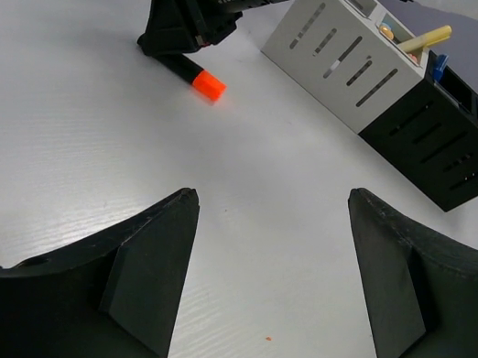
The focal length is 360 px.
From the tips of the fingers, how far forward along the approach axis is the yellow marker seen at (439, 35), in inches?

Roughly 14.0 inches

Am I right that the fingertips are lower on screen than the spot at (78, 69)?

Yes

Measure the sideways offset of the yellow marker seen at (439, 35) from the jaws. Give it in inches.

Right 8.6 inches

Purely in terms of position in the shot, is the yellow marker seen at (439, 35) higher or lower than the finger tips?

Higher

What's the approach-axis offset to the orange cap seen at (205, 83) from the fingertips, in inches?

Roughly 9.0 inches

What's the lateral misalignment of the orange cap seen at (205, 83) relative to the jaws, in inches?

Left 3.3 inches

